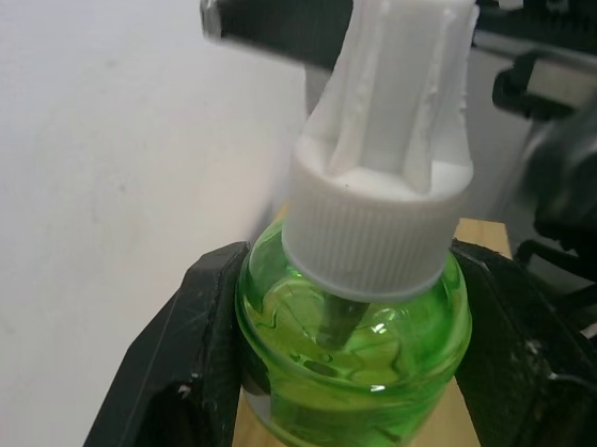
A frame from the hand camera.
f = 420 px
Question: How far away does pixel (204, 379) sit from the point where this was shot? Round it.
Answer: The z-distance from the camera to pixel (204, 379) is 6cm.

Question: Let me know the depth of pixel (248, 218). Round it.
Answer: The image puts pixel (248, 218) at a depth of 46cm.

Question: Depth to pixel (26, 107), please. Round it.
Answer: Pixel (26, 107) has a depth from the camera of 20cm.

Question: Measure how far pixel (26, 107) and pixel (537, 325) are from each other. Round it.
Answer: distance from pixel (26, 107) to pixel (537, 325) is roughly 23cm

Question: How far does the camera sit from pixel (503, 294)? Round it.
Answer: The depth at pixel (503, 294) is 7cm.

